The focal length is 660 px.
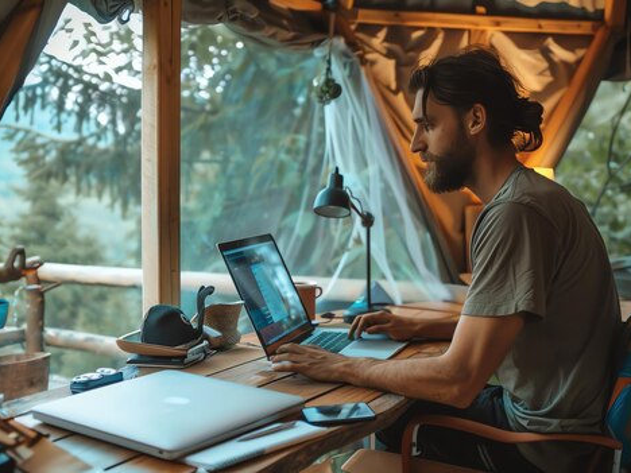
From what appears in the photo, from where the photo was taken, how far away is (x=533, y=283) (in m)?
1.43

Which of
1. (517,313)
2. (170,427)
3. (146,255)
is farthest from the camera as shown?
(146,255)

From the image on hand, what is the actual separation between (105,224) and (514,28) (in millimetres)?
4733

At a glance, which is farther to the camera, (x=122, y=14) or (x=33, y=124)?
(x=33, y=124)

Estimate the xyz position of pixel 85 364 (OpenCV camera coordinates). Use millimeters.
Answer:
(-2294, 1279, 6626)

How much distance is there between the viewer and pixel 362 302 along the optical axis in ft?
8.24

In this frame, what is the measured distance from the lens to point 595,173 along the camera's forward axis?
594 cm

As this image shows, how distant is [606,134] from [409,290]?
3543mm

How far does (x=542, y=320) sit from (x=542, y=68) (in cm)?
228

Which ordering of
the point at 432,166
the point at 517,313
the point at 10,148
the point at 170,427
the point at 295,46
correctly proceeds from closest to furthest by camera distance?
1. the point at 170,427
2. the point at 517,313
3. the point at 432,166
4. the point at 295,46
5. the point at 10,148

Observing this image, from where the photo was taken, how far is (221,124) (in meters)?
4.36

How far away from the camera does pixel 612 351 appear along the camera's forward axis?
5.26 ft

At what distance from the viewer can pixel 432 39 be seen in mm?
3413

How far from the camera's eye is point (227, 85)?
4239 mm

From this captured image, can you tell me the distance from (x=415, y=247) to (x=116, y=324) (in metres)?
4.58

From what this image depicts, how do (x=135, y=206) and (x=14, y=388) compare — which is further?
(x=135, y=206)

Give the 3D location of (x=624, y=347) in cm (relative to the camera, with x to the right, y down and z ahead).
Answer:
(73, 26, 153)

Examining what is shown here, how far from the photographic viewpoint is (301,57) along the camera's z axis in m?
3.75

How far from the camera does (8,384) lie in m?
2.43

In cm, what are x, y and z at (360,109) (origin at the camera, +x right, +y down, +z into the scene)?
(23, -64, 330)

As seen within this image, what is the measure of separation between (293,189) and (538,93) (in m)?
1.42

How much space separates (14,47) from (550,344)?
4.95ft

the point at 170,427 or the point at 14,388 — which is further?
the point at 14,388
